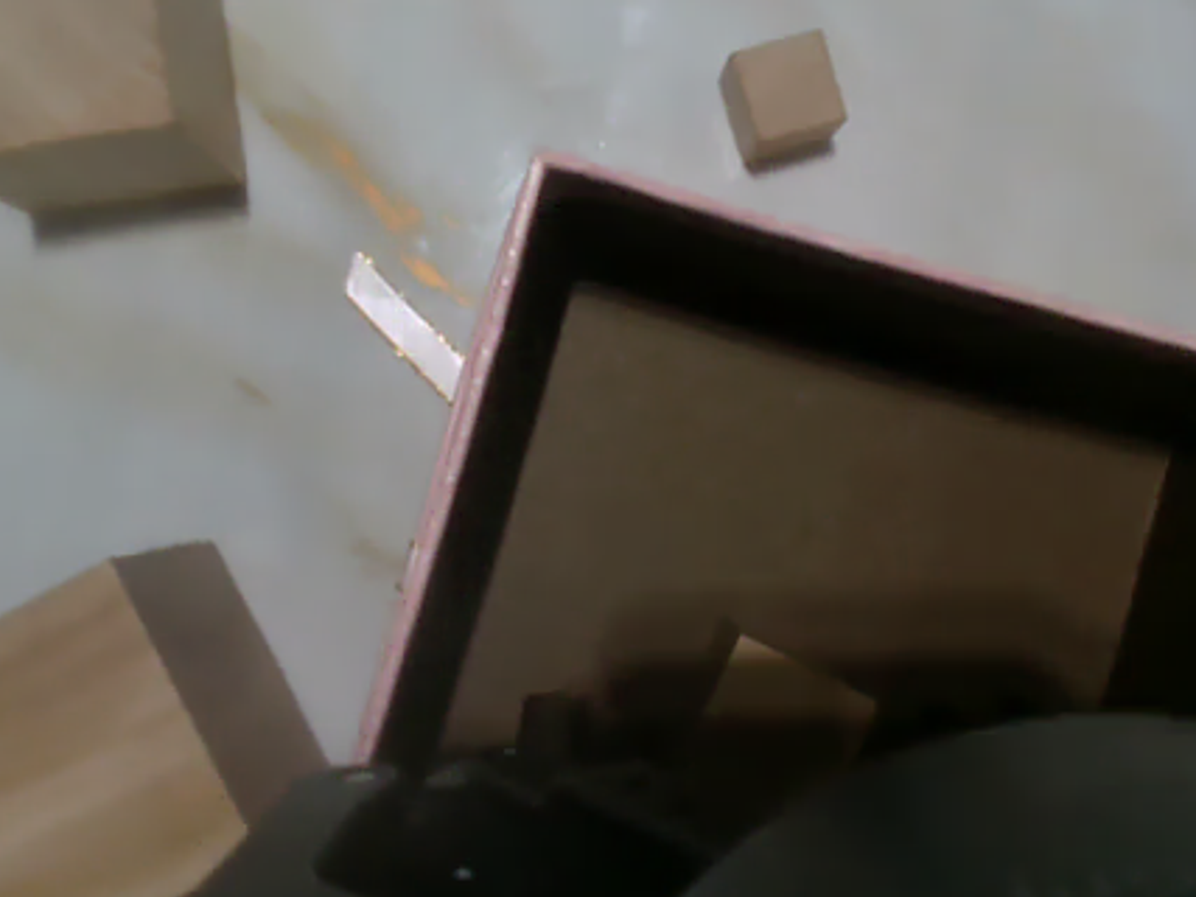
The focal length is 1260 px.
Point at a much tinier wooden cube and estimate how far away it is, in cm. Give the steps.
Position in the image: (780, 91)
Endpoints: (767, 43), (799, 156)
Size in the image = sqrt((799 - 767)**2 + (156 - 43)**2) = 117 px
Real size ~ 2.5 cm
Depth = focal length * real size / size in the image = 1260 * 2.5 / 117 = 26.9 cm
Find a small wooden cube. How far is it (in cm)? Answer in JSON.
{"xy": [65, 763], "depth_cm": 22.0}
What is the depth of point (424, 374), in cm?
27.9
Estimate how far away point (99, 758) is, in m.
0.220
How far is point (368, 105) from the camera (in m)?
0.281
